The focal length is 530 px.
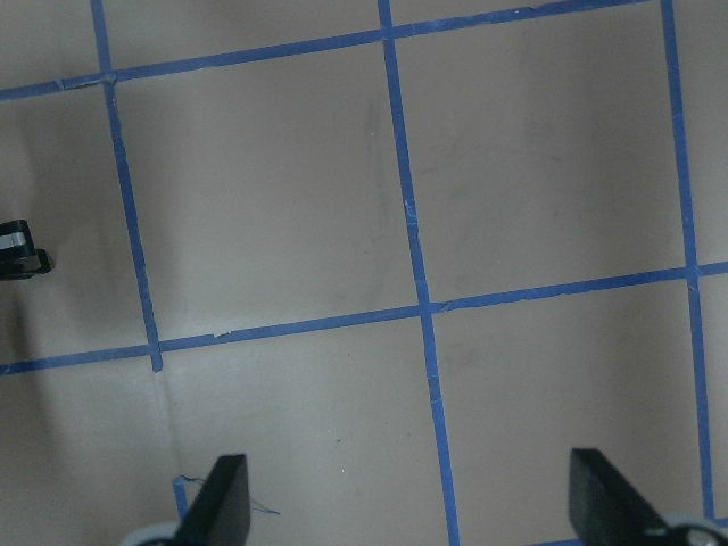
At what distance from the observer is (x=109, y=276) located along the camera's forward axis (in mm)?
469

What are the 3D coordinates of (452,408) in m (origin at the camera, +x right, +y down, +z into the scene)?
(0.079, 0.123, 0.484)

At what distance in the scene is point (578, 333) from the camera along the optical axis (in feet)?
1.557

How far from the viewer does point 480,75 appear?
44.6 centimetres

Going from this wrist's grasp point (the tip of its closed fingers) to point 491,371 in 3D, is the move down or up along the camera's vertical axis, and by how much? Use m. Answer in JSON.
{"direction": "down", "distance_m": 0.030}

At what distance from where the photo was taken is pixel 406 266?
0.467 meters

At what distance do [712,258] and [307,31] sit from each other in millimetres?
403

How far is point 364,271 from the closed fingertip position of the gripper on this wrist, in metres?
0.314

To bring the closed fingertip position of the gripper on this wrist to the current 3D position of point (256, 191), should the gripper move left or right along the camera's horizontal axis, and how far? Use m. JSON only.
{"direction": "left", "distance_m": 0.107}

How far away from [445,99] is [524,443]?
31.7cm

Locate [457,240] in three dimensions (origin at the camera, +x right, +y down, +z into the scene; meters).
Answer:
(0.081, -0.030, 0.464)

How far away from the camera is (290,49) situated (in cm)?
44.3

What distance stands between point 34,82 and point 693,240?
58.5cm

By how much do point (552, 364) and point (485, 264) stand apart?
4.37 inches

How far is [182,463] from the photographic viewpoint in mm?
489

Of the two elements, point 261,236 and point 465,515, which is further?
point 465,515

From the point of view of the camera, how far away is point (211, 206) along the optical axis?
0.461 metres

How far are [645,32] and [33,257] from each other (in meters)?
0.550

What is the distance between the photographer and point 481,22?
0.440 metres

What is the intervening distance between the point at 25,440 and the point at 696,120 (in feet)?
2.179

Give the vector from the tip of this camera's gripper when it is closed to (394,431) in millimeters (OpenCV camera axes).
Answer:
(14, 87, 326)

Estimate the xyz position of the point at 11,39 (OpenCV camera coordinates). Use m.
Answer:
(-0.298, -0.199, 0.442)

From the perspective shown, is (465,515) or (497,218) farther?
(465,515)

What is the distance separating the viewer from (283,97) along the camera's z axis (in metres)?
0.449
